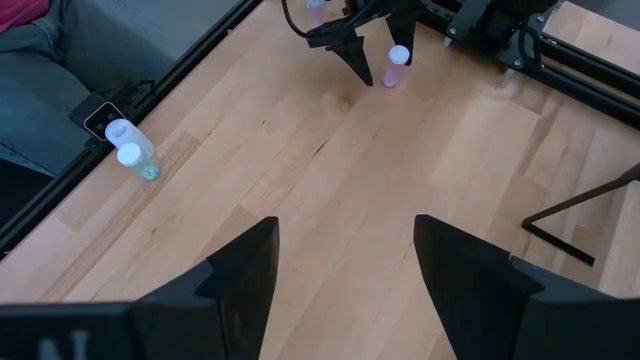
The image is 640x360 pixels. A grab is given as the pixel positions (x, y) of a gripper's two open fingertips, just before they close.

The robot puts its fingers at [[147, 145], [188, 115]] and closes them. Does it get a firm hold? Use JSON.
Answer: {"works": false, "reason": "finger_hits_object"}

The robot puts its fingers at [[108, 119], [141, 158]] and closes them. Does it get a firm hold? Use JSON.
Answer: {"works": false, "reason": "finger_hits_object"}

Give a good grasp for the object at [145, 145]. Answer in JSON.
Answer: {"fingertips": [[113, 166], [161, 141]]}

